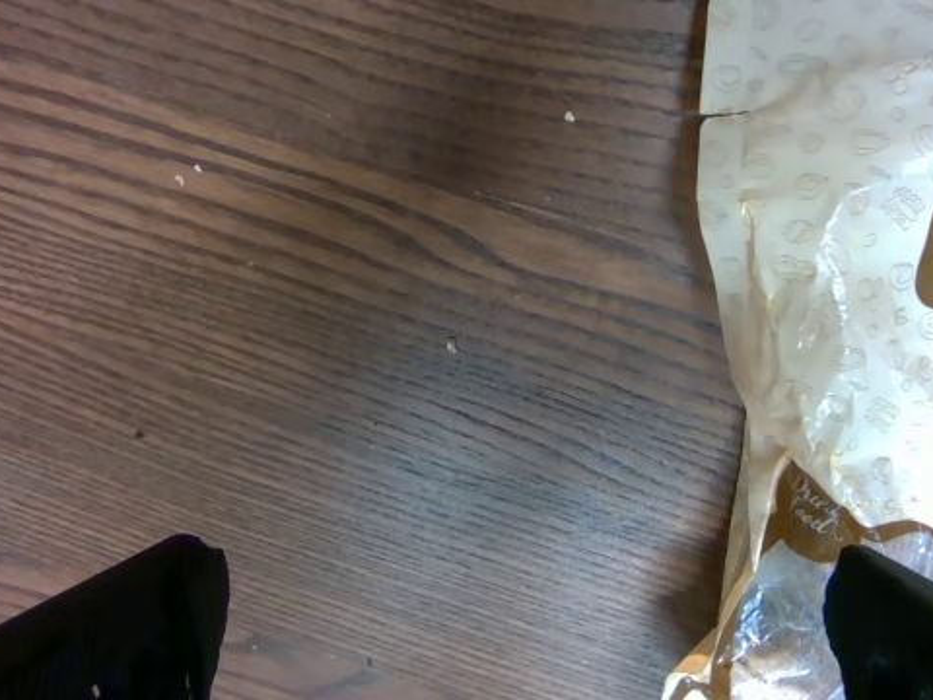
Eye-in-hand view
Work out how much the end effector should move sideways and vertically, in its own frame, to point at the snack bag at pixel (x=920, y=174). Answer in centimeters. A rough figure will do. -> 7 centimeters right / 5 centimeters up
